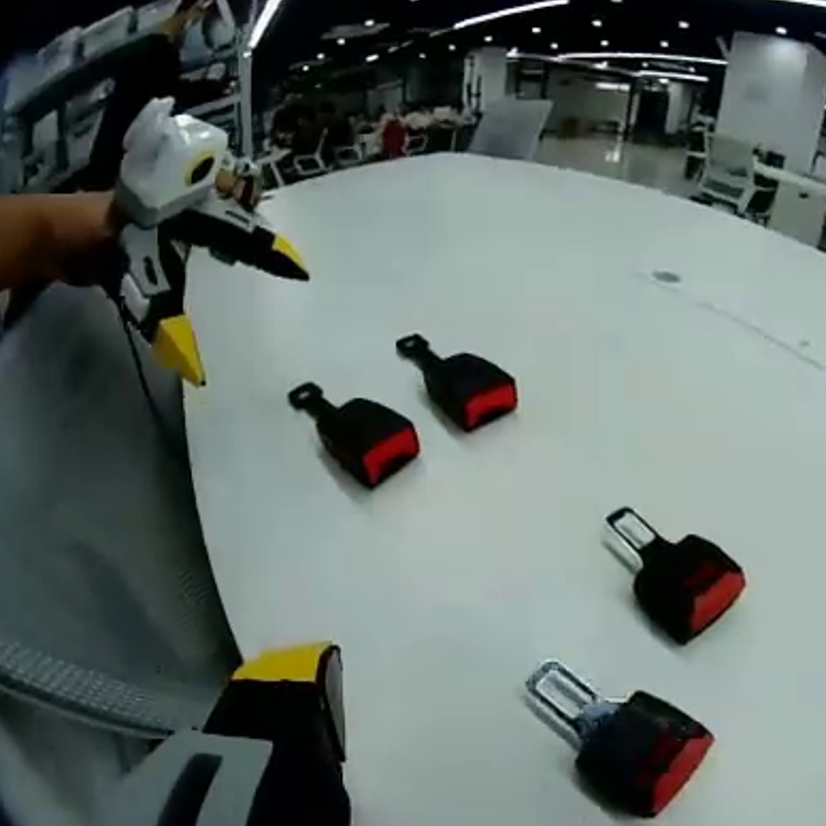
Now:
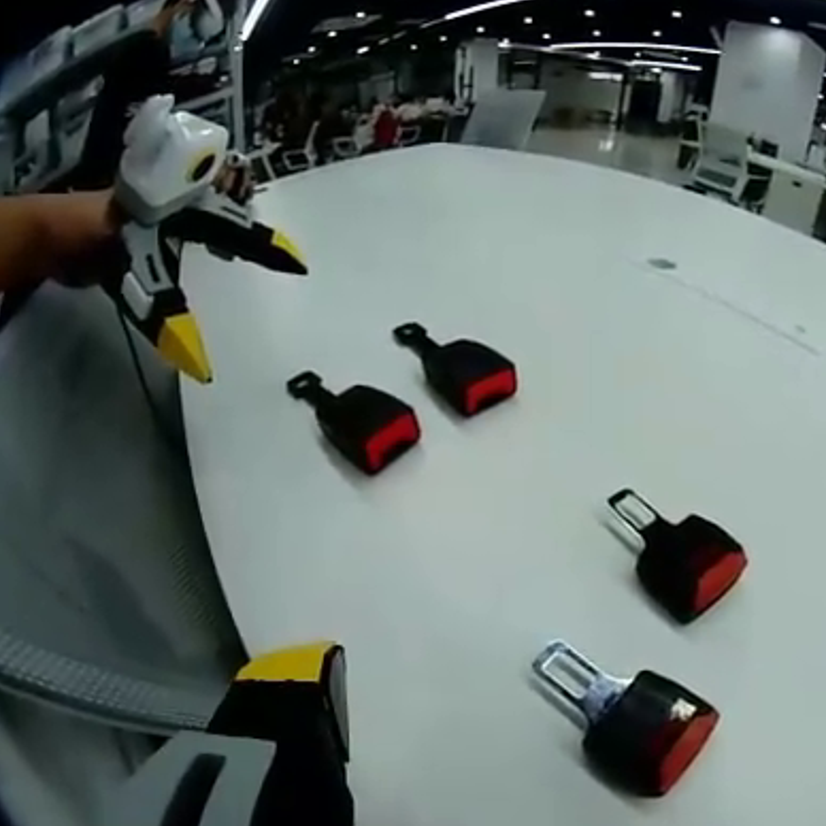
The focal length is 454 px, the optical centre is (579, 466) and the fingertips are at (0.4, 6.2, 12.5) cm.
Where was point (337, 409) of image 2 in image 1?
[337, 421]
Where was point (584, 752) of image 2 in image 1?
[577, 772]
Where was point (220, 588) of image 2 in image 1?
[217, 595]
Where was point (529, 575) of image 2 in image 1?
[526, 593]
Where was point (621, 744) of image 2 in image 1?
[614, 765]
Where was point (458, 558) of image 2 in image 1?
[456, 574]
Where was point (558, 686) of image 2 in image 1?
[552, 705]
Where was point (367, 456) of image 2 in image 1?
[366, 469]
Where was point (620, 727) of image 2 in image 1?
[613, 747]
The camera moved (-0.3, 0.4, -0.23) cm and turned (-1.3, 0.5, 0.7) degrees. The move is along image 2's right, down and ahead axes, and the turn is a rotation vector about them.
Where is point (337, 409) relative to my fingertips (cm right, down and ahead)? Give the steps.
Match in image 1: (337, 421)
Lens distortion: too large to triangulate
Depth by eye ≈ 28.6 cm
Right of the camera ≈ -17.1 cm
Down from the camera ≈ -4.0 cm
From the fingertips = (right, down, depth) - fingertips = (-17.1, -4.0, 28.6) - (0.4, 6.2, 12.5) = (-17.5, -10.2, 16.1) cm
Between the fingers? no
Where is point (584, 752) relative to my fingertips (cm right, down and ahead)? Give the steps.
Match in image 1: (577, 772)
Lens distortion: too large to triangulate
Depth by eye ≈ 18.3 cm
Right of the camera ≈ 0.2 cm
Down from the camera ≈ 13.5 cm
From the fingertips = (right, down, depth) - fingertips = (0.2, 13.5, 18.3) - (0.4, 6.2, 12.5) = (-0.2, 7.3, 5.8) cm
Between the fingers? no
